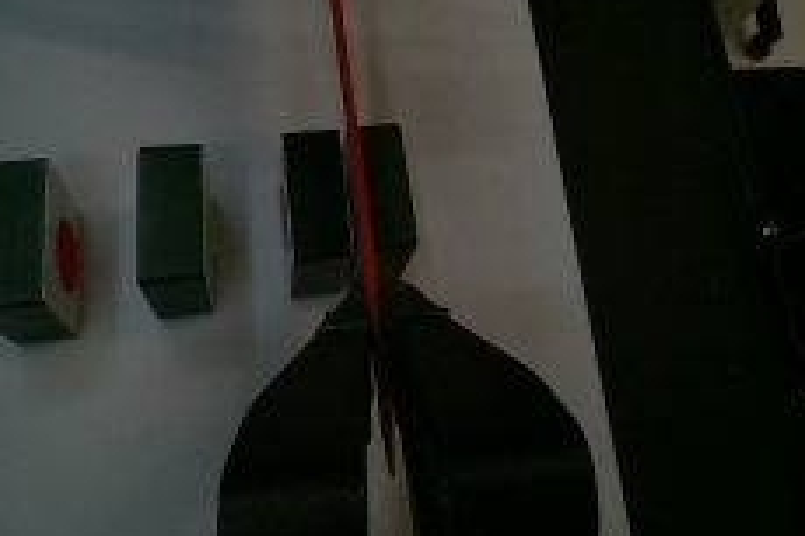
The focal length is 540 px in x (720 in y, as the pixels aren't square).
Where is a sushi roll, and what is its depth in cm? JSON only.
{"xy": [187, 229], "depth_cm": 16.4}
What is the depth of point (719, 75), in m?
0.262
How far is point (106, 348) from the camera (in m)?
0.184
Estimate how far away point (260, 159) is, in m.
0.214
